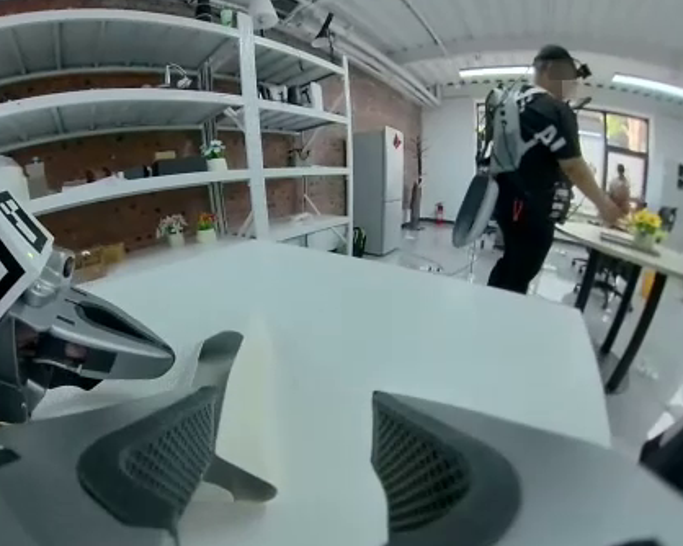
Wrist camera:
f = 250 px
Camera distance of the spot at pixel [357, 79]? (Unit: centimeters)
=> About 298.4 centimeters from the camera.
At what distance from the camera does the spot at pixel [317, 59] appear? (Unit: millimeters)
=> It's roughly 1513 millimeters from the lens.
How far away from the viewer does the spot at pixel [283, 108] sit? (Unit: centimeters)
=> Close to 137.6 centimeters.
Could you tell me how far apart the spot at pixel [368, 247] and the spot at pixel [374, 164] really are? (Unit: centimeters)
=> I'd say 100.3 centimeters.
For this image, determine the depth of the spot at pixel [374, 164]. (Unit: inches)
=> Approximately 108.5 inches.
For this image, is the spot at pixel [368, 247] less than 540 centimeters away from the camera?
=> yep
